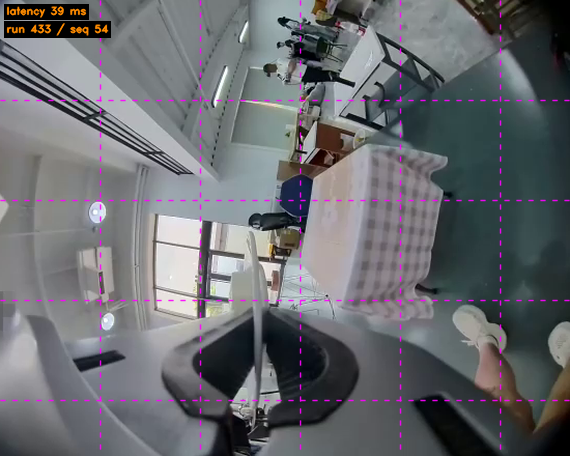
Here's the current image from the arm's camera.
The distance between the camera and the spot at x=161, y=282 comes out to 4.1 meters.
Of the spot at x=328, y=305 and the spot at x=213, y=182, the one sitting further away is the spot at x=213, y=182.
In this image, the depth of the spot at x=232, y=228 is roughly 4.5 meters.
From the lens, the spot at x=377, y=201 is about 0.5 meters away.
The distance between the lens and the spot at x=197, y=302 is 4.3 meters.
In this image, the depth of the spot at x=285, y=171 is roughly 4.3 meters.
